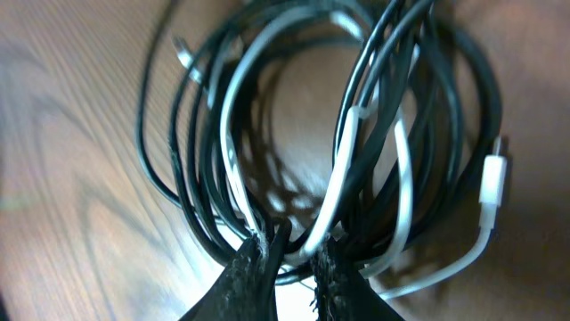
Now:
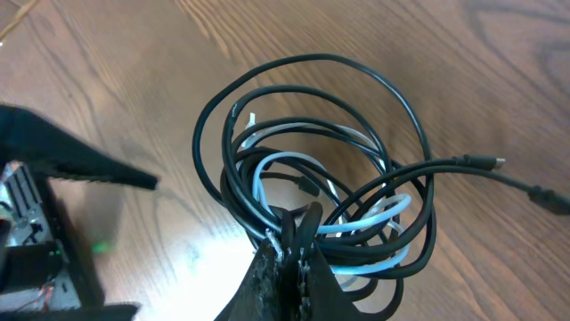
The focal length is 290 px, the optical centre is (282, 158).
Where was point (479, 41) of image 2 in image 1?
out of view
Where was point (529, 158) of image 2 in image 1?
out of view
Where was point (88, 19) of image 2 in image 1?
out of view
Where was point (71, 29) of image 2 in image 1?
out of view
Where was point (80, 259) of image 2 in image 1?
out of view
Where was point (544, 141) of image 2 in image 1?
out of view
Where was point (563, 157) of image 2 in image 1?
out of view
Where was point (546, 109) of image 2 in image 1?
out of view
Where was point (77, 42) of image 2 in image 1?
out of view
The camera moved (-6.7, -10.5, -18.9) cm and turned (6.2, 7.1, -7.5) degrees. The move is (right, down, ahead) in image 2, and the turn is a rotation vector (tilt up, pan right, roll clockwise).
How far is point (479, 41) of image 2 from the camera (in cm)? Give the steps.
Same point in image 1: out of view, so can't triangulate
Depth ~ 33.1 cm
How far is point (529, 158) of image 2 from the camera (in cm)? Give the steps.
Same point in image 1: out of view, so can't triangulate
Depth ~ 29.2 cm
